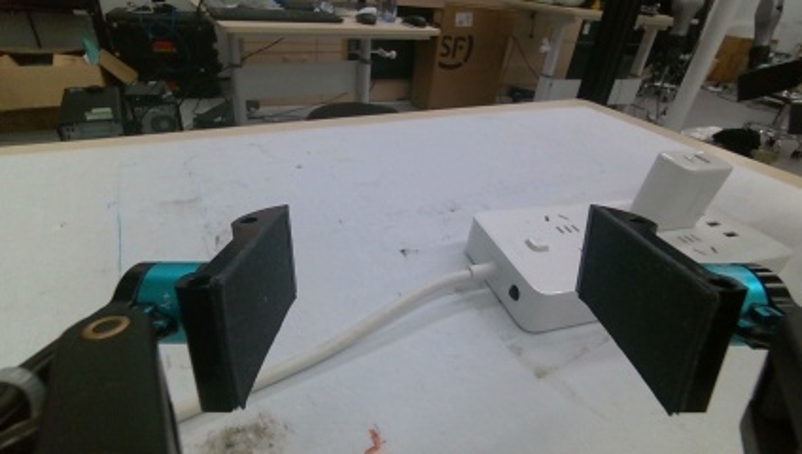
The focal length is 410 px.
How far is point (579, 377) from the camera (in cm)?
21.2
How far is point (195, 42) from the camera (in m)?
2.339
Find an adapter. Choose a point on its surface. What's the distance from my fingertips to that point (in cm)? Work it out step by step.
Where the fingertips would meet: at (437, 234), depth ≈ 11.2 cm
Adapter: at (681, 186), depth ≈ 26.8 cm
Forward = object depth − fingertip depth = 26.8 − 11.2 = 15.6 cm
Right of the fingertips ≈ 17.5 cm
Down from the fingertips ≈ -2.9 cm
Distance = √(forward² + right² + down²) = √(15.6² + 17.5² + (-2.9)²) = 23.6 cm
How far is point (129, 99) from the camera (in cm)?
146.5
